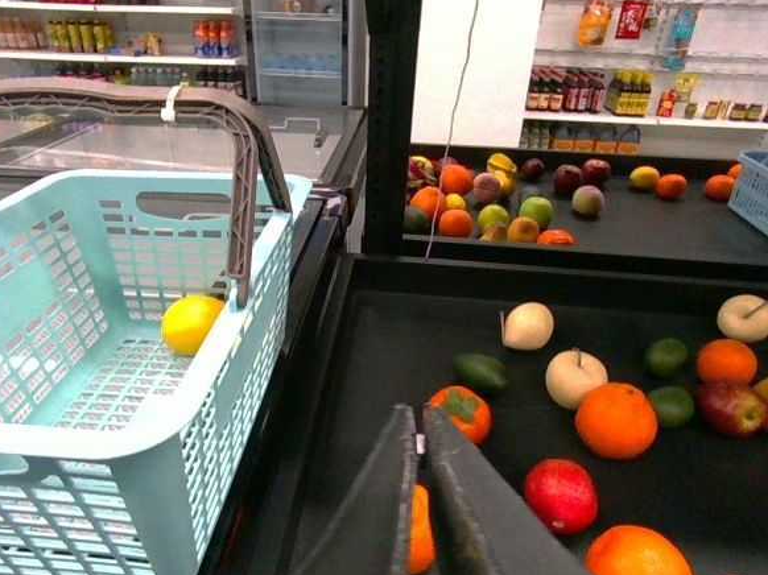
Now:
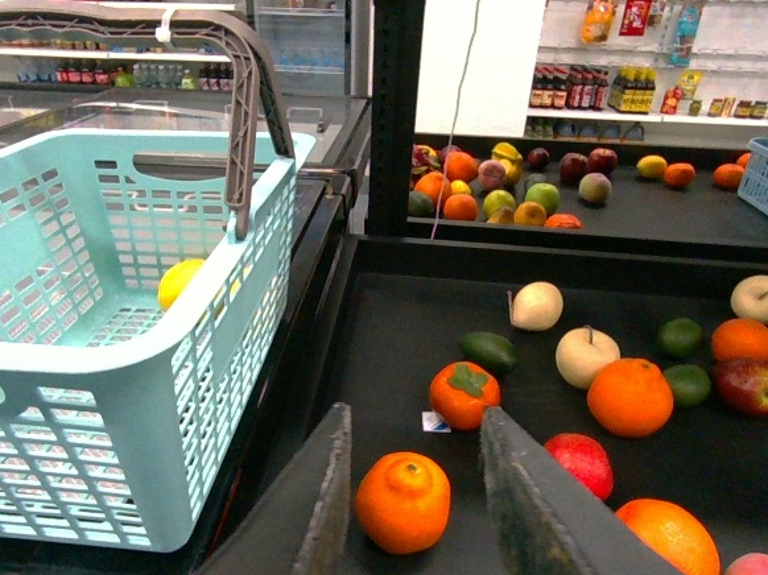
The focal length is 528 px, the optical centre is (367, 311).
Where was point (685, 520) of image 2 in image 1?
[663, 546]
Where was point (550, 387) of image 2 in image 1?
[541, 408]
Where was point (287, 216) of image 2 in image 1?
[284, 258]
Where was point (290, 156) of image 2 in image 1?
[288, 210]
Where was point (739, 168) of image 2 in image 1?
[730, 179]
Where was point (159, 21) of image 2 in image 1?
[164, 101]
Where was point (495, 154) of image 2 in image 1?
[490, 165]
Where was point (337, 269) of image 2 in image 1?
[333, 291]
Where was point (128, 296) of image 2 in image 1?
[132, 327]
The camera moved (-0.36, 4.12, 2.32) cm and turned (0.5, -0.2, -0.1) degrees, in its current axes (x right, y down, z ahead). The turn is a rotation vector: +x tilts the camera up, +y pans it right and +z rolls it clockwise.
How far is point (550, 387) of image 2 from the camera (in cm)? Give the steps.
Match in image 1: (541, 408)
Lens distortion: small
Without the rotation = (541, 408) rotated by (-0.5, 0.2, 0.1) degrees = (543, 413)
Parallax in y = 413 - 387 = 26 px
Pixels from centre = 413 - 311 = 102 px
Depth = (focal length * move down - pixels from centre * move ahead) / parallax = (528 * 4.12 - 102 * 2.32) / 26 = (2175.36 - 236.64) / 26 = 1938.72 / 26 = 74.6 cm
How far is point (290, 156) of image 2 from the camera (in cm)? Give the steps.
Match in image 1: (288, 210)
Lens distortion: small
Without the rotation = (288, 210) rotated by (-0.5, 0.2, 0.1) degrees = (290, 215)
Parallax in y = 215 - 156 = 59 px
Pixels from centre = 215 - 311 = -96 px
Depth = (focal length * move down - pixels from centre * move ahead) / parallax = (528 * 4.12 - (-96) * 2.32) / 59 = (2175.36 - (-222.72)) / 59 = 2398.08 / 59 = 40.6 cm
